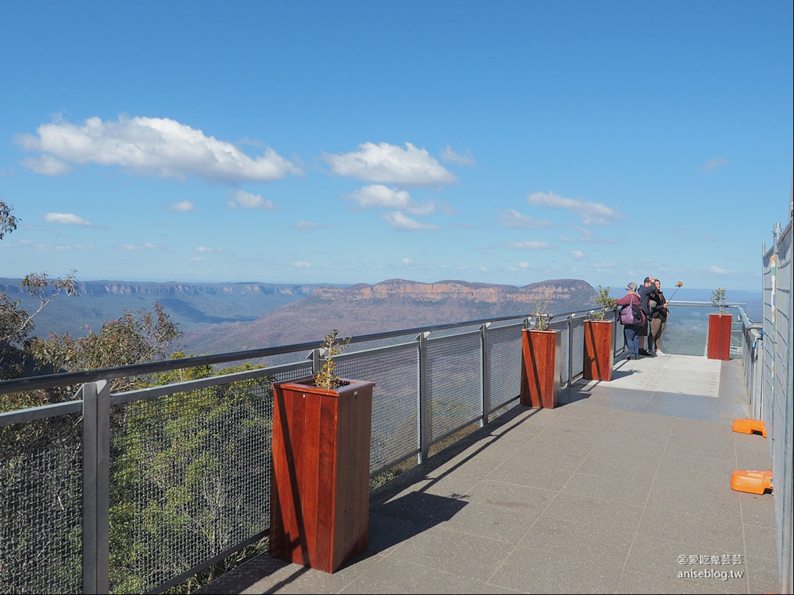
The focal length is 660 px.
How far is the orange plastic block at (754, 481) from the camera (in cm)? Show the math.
Opposite edges: (730, 482), (771, 482)
True size ≈ 32.7 cm
Size in the image = 771 - 730 = 41 px
Depth = focal length * true size / size in the image = 660 * 32.7 / 41 = 526.4 cm
